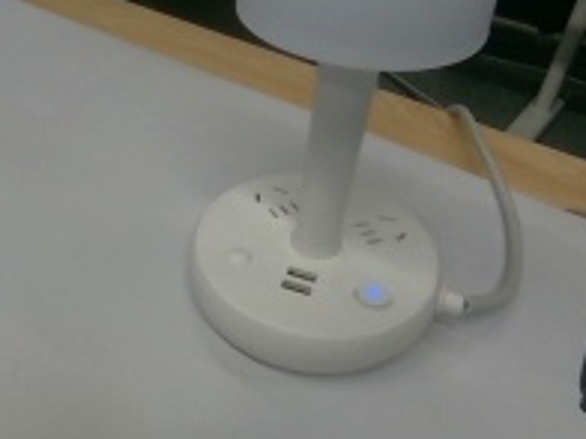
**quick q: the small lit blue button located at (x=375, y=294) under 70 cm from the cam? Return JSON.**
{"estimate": true}

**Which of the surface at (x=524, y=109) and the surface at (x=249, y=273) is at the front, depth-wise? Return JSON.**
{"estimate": "surface at (x=249, y=273)"}

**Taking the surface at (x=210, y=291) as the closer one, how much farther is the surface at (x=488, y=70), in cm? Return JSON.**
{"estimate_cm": 181.3}

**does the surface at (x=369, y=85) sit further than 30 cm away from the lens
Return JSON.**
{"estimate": false}

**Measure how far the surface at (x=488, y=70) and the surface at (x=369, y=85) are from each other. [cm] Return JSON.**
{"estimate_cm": 196.9}

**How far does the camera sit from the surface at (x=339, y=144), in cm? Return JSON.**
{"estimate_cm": 26.7}

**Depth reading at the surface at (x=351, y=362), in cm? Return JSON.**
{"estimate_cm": 27.9}

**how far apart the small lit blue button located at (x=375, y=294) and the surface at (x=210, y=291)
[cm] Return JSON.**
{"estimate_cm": 7.1}

